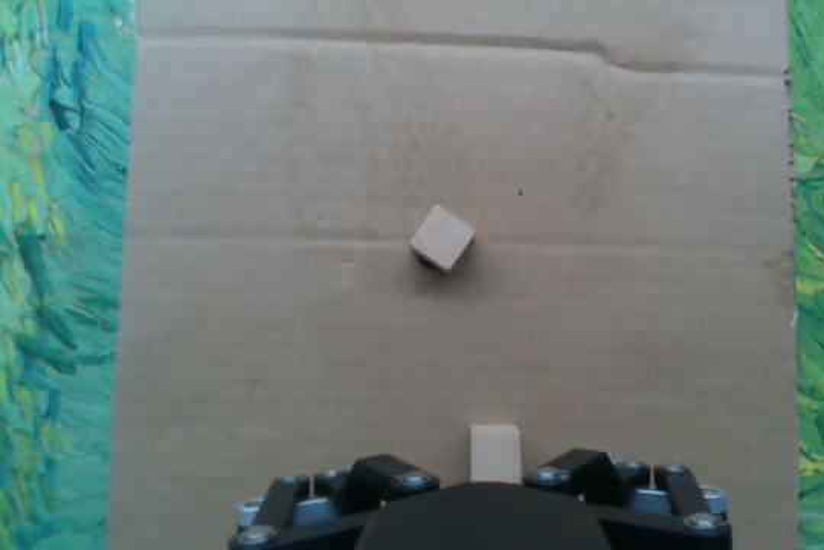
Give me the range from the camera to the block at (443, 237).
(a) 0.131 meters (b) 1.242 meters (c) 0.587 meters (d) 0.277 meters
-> d
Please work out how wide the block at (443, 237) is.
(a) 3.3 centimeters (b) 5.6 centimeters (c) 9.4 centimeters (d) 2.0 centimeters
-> d
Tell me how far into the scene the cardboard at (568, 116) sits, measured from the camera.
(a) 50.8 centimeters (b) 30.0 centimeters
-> b
